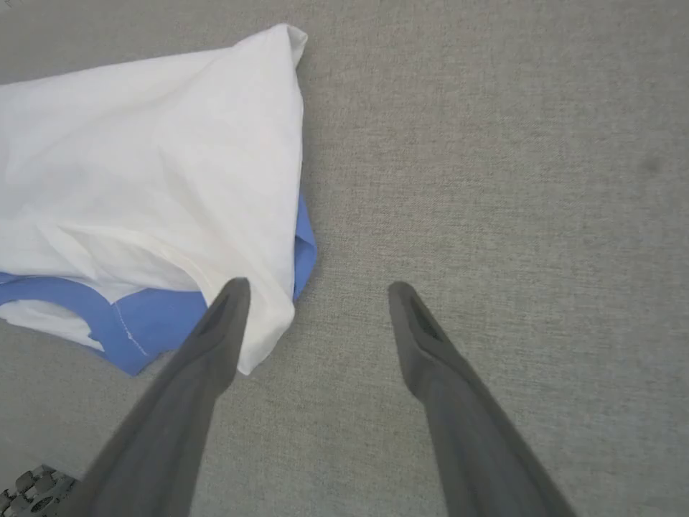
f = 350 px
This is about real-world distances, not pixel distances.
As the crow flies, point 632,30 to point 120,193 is 28.0 centimeters.
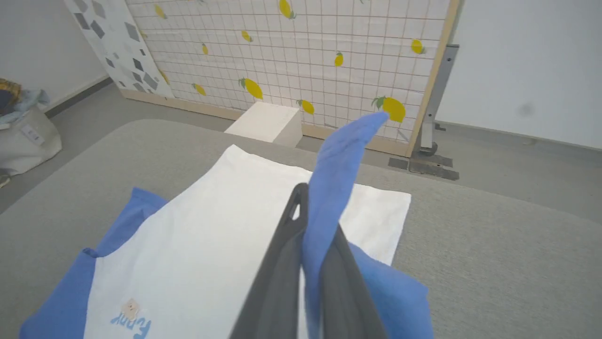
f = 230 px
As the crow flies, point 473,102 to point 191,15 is 114.7 centimeters.
